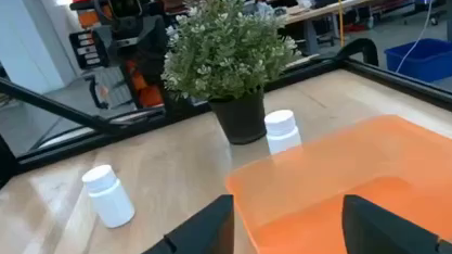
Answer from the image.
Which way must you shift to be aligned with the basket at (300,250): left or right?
Right, no doubt.

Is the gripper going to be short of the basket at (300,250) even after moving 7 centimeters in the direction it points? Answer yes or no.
yes

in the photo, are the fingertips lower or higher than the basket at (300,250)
The fingertips are higher in the photo.

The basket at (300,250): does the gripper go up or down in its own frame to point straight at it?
Move down.

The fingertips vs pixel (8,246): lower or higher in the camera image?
In the camera image, the fingertips appear higher than pixel (8,246).

